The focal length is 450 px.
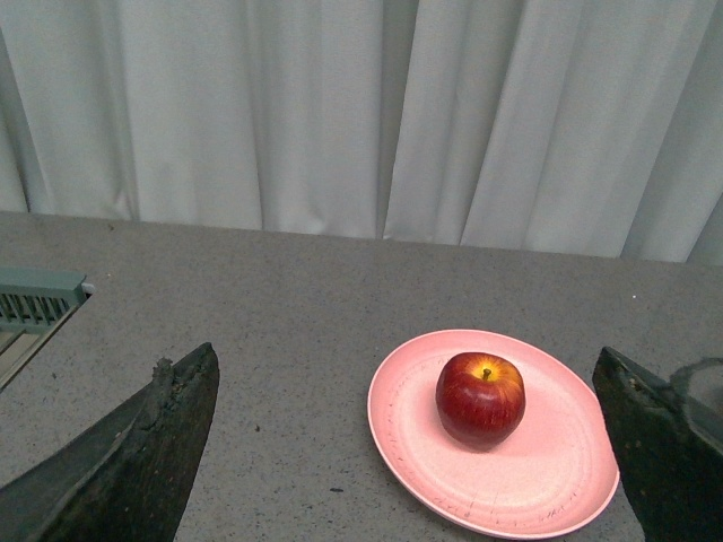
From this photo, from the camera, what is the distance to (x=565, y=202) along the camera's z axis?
2.321 feet

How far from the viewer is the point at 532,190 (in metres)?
0.689

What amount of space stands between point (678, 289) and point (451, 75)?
470 mm

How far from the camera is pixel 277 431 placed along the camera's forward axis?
16.57 inches

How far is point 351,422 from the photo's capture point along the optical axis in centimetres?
43.4

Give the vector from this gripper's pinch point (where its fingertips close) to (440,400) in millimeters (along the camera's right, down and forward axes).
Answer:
(60, 91, 298)

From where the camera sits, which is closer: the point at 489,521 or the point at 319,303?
the point at 489,521

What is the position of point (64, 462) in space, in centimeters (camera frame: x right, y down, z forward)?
(-4.3, 2.7, 6.4)

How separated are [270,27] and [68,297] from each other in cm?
45.1

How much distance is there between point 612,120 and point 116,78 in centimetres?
71.5

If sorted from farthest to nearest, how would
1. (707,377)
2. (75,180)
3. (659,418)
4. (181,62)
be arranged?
(75,180), (181,62), (707,377), (659,418)

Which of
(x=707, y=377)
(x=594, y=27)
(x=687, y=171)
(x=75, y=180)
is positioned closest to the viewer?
(x=707, y=377)

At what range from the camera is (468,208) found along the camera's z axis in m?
0.725

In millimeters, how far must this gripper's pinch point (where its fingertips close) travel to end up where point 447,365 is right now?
325

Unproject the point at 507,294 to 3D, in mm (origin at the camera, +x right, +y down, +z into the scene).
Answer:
(209, 23, 640)

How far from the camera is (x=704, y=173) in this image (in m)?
0.677

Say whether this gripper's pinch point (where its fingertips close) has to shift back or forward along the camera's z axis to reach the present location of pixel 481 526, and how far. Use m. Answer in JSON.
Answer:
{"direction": "forward", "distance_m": 0.237}

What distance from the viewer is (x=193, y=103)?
0.653 metres

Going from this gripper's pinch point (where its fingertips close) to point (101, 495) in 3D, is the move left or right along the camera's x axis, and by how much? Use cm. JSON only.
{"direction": "left", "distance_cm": 4.6}

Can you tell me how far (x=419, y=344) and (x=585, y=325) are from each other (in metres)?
0.249

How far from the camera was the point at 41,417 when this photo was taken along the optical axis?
0.421m

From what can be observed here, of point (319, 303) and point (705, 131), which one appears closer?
point (319, 303)

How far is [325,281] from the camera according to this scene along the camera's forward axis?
0.639m

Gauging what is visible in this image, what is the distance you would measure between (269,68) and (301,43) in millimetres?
57

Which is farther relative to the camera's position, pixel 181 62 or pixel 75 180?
pixel 75 180

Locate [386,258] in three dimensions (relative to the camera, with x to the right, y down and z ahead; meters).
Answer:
(0.040, -0.031, 0.707)

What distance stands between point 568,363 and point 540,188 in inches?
11.76
